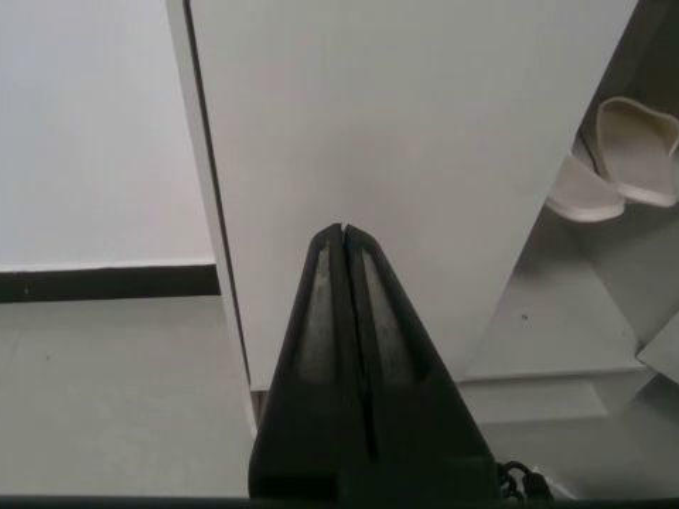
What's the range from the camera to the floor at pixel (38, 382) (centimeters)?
The floor at pixel (38, 382) sits about 73.4 cm away.
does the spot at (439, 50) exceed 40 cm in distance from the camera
Nope
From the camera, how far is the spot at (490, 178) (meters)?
Looks like 0.377 m.
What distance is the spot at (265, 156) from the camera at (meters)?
Its depth is about 0.334 m.
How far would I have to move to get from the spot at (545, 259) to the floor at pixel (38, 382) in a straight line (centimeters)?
~86.3 cm
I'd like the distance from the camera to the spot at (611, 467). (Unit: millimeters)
The spot at (611, 467) sits about 720 mm away.
